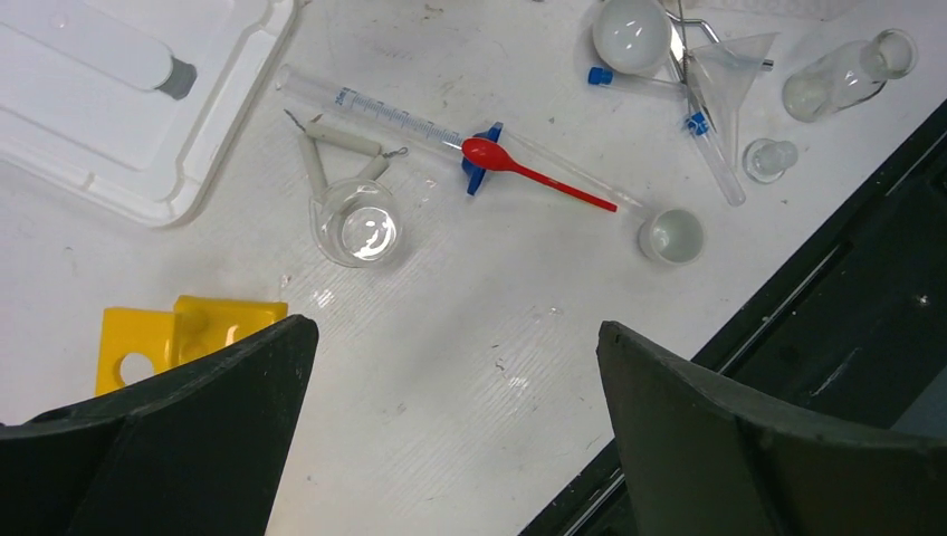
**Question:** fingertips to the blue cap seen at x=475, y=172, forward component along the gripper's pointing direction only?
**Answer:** About 18.8 cm.

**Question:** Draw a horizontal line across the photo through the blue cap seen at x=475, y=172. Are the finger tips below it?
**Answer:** Yes.

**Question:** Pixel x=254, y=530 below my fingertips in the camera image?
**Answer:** Yes.

